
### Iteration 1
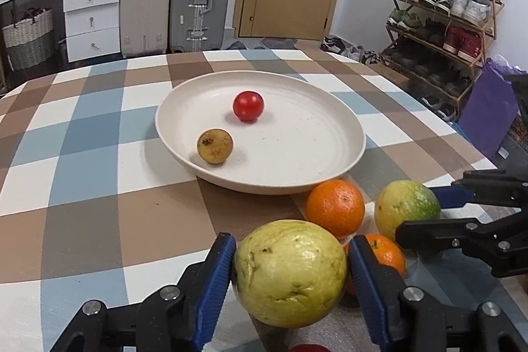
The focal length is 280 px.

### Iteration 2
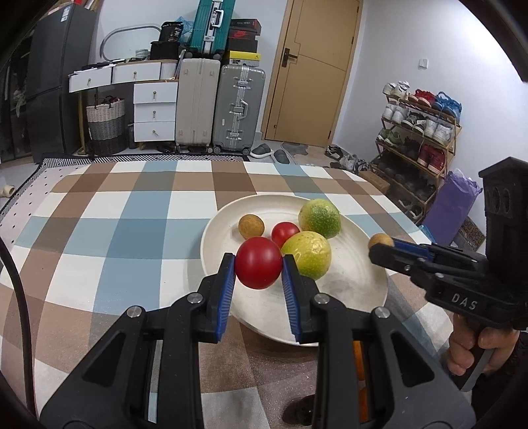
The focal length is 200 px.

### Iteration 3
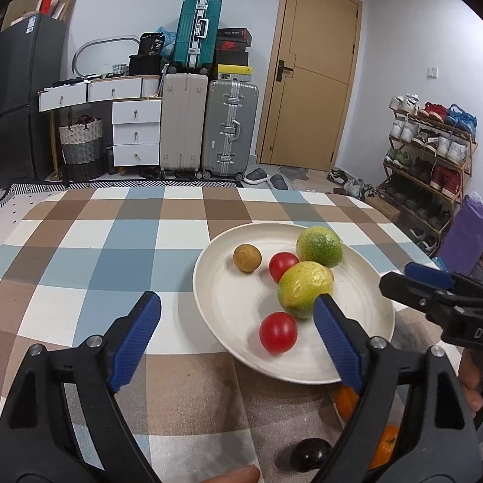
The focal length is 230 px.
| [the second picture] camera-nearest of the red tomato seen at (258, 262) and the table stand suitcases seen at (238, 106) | the red tomato |
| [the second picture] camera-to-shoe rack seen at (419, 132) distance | 1199 mm |
